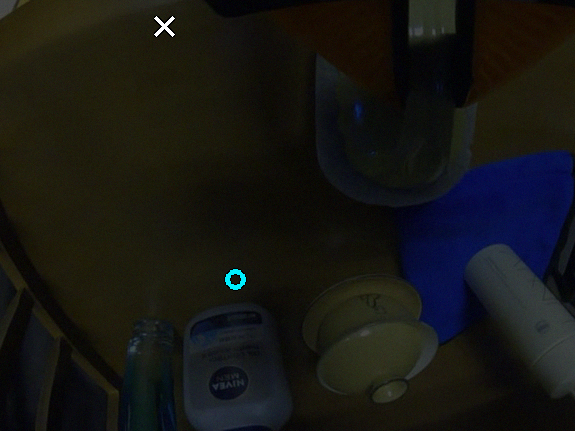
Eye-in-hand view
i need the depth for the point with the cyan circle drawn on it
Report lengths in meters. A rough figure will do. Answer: I'd say 0.26 m.
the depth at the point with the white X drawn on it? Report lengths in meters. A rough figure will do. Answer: The camera is 0.17 m from the point with the white X drawn on it.
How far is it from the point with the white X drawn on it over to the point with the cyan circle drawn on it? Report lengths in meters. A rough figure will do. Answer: Straight line: 0.18 m.
